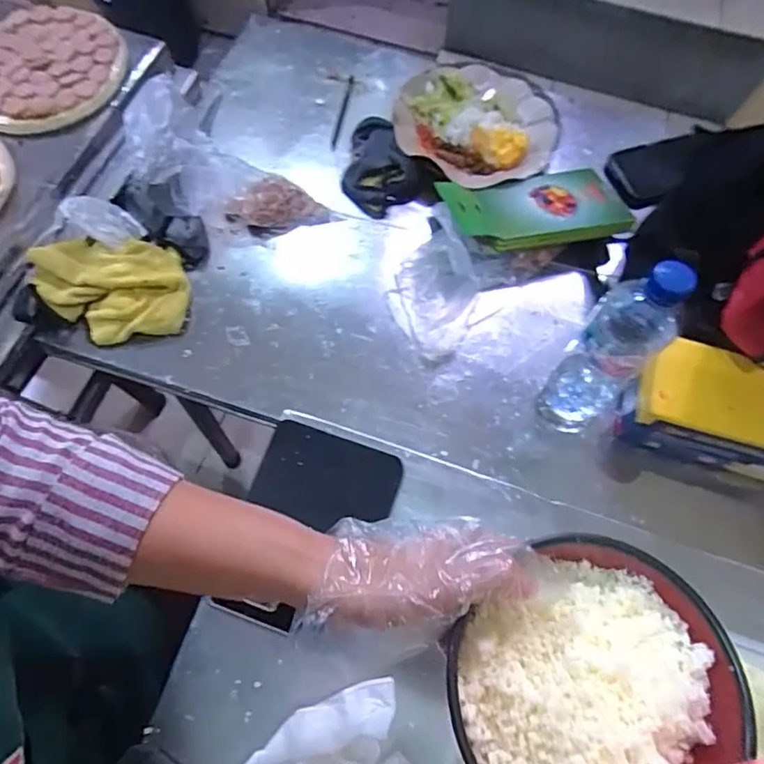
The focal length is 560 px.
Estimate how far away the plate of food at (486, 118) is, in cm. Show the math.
Opposite edges: (392, 124), (559, 124)
Physical span ≈ 22.3 cm
Span in pixels = 559 - 392 = 167 px
Depth = focal length * physical span / span in pixels = 560 * 22.3 / 167 = 74.8 cm
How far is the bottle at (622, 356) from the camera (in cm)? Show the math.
Opposite edges: (684, 264), (548, 422)
Physical span ≈ 19.1 cm
Span in pixels = sqrt((684 - 548)^2 + (422 - 264)^2) = 208 px
Depth = focal length * physical span / span in pixels = 560 * 19.1 / 208 = 51.4 cm
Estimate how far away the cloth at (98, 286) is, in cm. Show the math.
Opposite edges: (29, 284), (190, 284)
Physical span ≈ 17.9 cm
Span in pixels = 190 - 29 = 161 px
Depth = focal length * physical span / span in pixels = 560 * 17.9 / 161 = 62.3 cm
